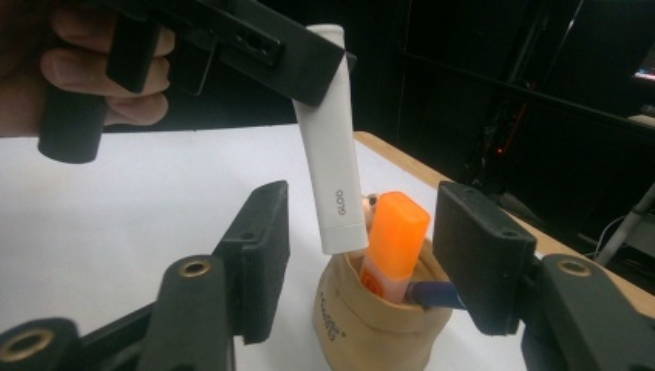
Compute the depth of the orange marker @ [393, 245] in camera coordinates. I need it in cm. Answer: Maybe 16 cm.
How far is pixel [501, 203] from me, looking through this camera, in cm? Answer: That's 208 cm.
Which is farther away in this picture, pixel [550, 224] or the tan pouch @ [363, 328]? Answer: Probably pixel [550, 224].
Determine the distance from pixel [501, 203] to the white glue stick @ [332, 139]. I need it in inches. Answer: Somewhere around 88 in.
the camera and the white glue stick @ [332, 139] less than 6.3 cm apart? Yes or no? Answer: No.
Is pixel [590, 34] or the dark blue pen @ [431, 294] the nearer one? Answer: Pretty sure it's the dark blue pen @ [431, 294].
